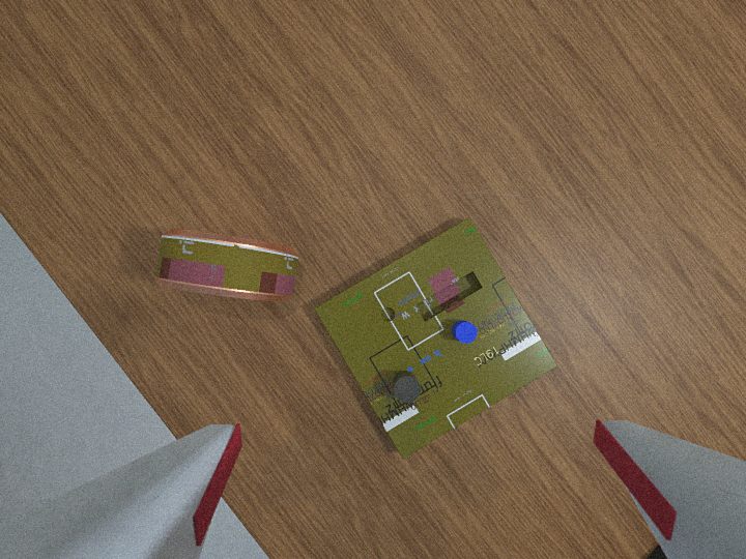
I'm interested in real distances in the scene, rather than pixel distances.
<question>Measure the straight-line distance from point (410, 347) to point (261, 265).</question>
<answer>About 12.3 centimeters</answer>
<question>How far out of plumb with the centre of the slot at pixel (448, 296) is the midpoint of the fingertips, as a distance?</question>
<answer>About 5.4 centimeters</answer>
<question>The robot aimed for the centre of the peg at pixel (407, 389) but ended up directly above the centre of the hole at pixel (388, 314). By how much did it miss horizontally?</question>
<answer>About 5.0 centimeters</answer>
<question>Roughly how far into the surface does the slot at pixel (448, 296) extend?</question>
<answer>About 1.1 centimeters</answer>
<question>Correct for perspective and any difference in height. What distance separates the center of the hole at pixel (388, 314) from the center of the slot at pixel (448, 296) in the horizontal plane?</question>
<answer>About 4.5 centimeters</answer>
